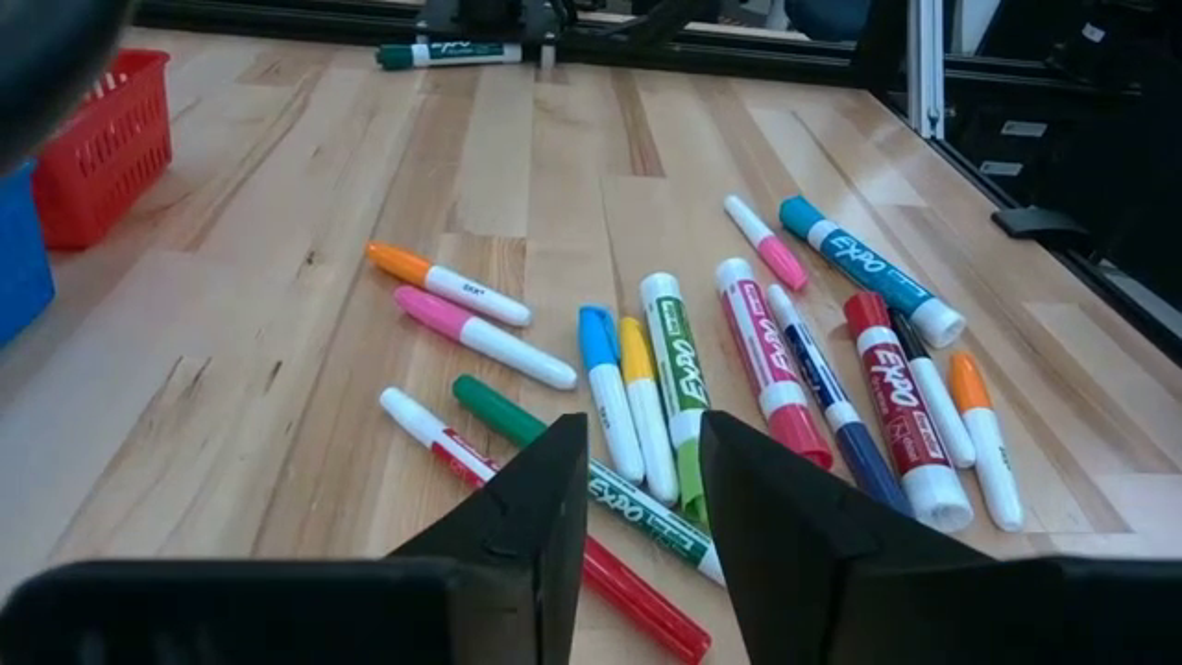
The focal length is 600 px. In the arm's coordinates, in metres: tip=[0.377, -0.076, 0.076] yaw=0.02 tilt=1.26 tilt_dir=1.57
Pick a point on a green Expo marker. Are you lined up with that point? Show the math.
Green Expo marker: at (678, 370)
Going straight down, the gripper lands at: (614, 657)
Gap right in the image ≈ 0.025 m
Gap up in the image ≈ 0.097 m
Image right, in the arm's axes = (cos(yaw), sin(yaw)) = (cos(0.02), sin(0.02)) = (1.000, 0.020)
Image up, in the arm's axes = (-sin(yaw), cos(yaw)) = (-0.020, 1.000)
Move = gap right × image right + gap up × image up = 0.025 × (1.000, 0.020) + 0.097 × (-0.020, 1.000) = (0.023, 0.098) m
Goal = tip + move = (0.377, -0.076) + (0.023, 0.098) = (0.400, 0.022) m
Distance to move = √(0.023² + 0.098²) = 0.101 m
Lined up (within 0.02 m)? 0.101 ≥ 0.02, so no
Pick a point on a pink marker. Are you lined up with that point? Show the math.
Pink marker: at (778, 257)
Going straight down, the gripper lands at: (614, 657)
Gap right in the image ≈ 0.089 m
Gap up in the image ≈ 0.194 m
Image right, in the arm's axes = (cos(yaw), sin(yaw)) = (cos(0.02), sin(0.02)) = (1.000, 0.020)
Image up, in the arm's axes = (-sin(yaw), cos(yaw)) = (-0.020, 1.000)
Move = gap right × image right + gap up × image up = 0.089 × (1.000, 0.020) + 0.194 × (-0.020, 1.000) = (0.085, 0.196) m
Goal = tip + move = (0.377, -0.076) + (0.085, 0.196) = (0.462, 0.120) m
Distance to move = √(0.085² + 0.196²) = 0.214 m
Lined up (within 0.02 m)? 0.214 ≥ 0.02, so no
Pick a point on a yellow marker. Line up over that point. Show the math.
Yellow marker: at (634, 350)
Going straight down, the gripper lands at: (614, 657)
Gap right in the image ≈ 0.009 m
Gap up in the image ≈ 0.112 m
Image right, in the arm's axes = (cos(yaw), sin(yaw)) = (cos(0.02), sin(0.02)) = (1.000, 0.020)
Image up, in the arm's axes = (-sin(yaw), cos(yaw)) = (-0.020, 1.000)
Move = gap right × image right + gap up × image up = 0.009 × (1.000, 0.020) + 0.112 × (-0.020, 1.000) = (0.007, 0.112) m
Goal = tip + move = (0.377, -0.076) + (0.007, 0.112) = (0.384, 0.036) m
Distance to move = √(0.007² + 0.112²) = 0.112 m
Already lined up (within 0.02 m)? 0.112 ≥ 0.02, so no
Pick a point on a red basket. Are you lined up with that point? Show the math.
Red basket: at (104, 157)
Going straight down, the gripper lands at: (614, 657)
Gap right in the image ≈ -0.230 m
Gap up in the image ≈ 0.186 m
Image right, in the arm's axes = (cos(yaw), sin(yaw)) = (cos(0.02), sin(0.02)) = (1.000, 0.020)
Image up, in the arm's axes = (-sin(yaw), cos(yaw)) = (-0.020, 1.000)
Move = gap right × image right + gap up × image up = -0.230 × (1.000, 0.020) + 0.186 × (-0.020, 1.000) = (-0.234, 0.181) m
Goal = tip + move = (0.377, -0.076) + (-0.234, 0.181) = (0.143, 0.105) m
Distance to move = √((-0.234)² + 0.181²) = 0.296 m
Lined up (within 0.02 m)? 0.296 ≥ 0.02, so no
